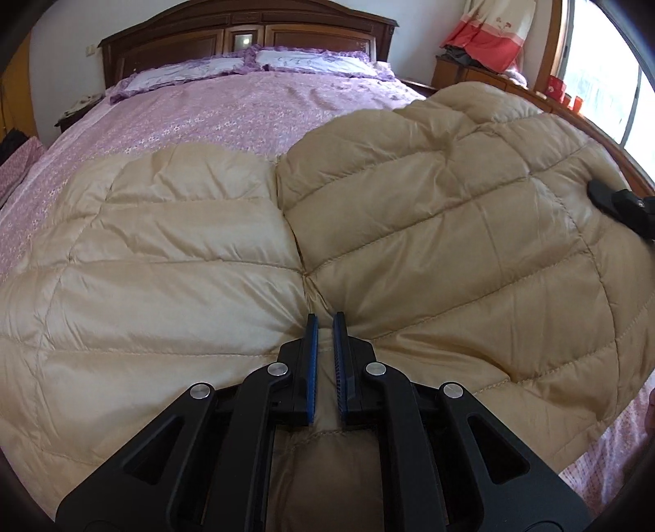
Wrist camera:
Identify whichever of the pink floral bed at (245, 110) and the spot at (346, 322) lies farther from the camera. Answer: The pink floral bed at (245, 110).
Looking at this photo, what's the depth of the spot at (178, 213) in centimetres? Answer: ~12.0 centimeters.
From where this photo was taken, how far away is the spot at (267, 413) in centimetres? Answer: ~5.7 centimeters.
